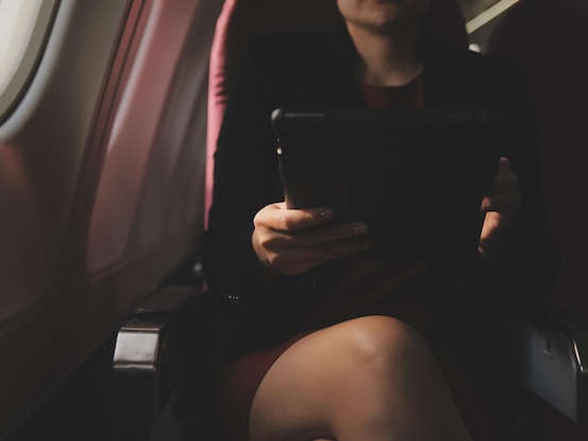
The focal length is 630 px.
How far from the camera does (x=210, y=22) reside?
104 inches

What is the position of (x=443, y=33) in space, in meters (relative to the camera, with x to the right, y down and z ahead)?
(0.36, -0.45, 1.50)

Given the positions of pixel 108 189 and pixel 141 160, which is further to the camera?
pixel 141 160

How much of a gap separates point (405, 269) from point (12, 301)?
0.85 m

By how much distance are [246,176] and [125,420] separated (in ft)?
1.55

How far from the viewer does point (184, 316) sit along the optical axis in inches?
41.9

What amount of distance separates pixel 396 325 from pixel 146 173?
71.7 inches

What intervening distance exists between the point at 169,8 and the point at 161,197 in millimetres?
972

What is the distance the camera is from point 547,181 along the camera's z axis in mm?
1523

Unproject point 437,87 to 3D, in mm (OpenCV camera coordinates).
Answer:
(276, -256, 1207)

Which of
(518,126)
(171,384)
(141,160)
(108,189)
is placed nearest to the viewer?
(171,384)

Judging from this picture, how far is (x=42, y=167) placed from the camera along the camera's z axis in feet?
4.80

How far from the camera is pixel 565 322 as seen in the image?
1.01 meters

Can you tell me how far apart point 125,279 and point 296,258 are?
159 cm

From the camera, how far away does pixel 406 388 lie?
32.6 inches

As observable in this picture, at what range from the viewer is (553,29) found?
4.92 ft

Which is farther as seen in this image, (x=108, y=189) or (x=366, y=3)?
(x=108, y=189)

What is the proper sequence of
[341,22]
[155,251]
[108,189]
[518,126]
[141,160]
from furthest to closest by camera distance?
[155,251]
[141,160]
[108,189]
[341,22]
[518,126]

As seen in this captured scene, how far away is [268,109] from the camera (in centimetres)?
119

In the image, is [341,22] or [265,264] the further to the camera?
[341,22]

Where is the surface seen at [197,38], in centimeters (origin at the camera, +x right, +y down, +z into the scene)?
(-40, -75, 259)

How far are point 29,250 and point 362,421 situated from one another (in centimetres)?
95

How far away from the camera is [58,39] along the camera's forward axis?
57.4 inches
